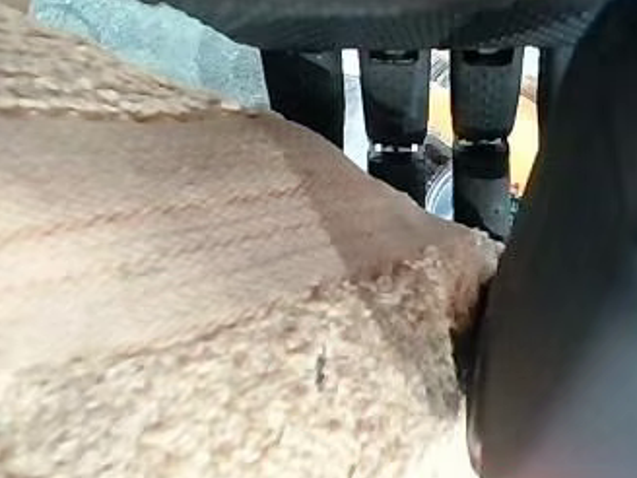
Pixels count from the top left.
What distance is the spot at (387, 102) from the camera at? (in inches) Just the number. 5.7
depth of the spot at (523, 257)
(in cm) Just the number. 6.6
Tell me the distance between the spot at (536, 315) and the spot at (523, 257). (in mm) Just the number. 7
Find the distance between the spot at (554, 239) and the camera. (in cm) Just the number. 5.8
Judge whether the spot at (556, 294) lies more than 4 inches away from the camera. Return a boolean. false
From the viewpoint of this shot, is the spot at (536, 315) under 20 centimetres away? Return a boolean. true
